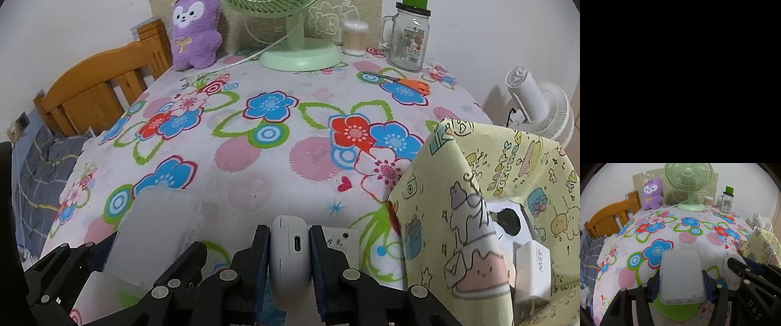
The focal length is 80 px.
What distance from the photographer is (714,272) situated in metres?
0.155

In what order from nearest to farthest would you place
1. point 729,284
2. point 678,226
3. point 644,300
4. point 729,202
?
1. point 644,300
2. point 729,284
3. point 678,226
4. point 729,202

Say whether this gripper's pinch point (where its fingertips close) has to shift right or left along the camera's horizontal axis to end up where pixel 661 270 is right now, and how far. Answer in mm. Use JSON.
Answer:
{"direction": "left", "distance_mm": 27}

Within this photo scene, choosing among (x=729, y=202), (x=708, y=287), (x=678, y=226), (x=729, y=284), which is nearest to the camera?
(x=708, y=287)

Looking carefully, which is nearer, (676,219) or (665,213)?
(676,219)

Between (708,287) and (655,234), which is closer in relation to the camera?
(708,287)

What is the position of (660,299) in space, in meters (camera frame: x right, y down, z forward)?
(-0.025, 0.058, 0.077)

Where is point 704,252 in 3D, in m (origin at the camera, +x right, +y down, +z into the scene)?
(0.059, 0.006, 0.190)

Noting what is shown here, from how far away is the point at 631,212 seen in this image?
0.473 meters

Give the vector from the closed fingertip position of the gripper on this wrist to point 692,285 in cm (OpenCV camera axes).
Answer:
(1.4, 0.8, -4.2)

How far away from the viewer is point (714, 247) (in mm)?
203

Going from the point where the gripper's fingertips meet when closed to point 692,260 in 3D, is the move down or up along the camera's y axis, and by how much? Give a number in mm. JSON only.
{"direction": "up", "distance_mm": 21}

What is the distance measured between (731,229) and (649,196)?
1.499 ft

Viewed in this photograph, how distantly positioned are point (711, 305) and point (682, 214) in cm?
35.9

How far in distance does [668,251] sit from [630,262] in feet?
0.401

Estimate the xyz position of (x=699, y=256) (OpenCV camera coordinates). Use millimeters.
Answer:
(44, 13, 183)

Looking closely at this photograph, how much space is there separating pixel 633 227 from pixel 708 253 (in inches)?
12.07

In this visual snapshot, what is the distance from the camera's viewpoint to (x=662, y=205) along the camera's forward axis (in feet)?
1.433

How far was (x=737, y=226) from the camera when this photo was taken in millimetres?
294

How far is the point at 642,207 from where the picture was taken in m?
0.394

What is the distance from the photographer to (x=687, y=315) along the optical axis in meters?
0.096

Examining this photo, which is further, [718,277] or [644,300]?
[718,277]

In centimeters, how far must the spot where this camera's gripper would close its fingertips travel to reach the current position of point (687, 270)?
3.0

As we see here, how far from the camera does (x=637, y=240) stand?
221 mm

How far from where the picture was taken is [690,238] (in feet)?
0.736

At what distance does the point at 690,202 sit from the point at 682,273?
419 millimetres

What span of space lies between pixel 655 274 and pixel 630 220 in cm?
33.8
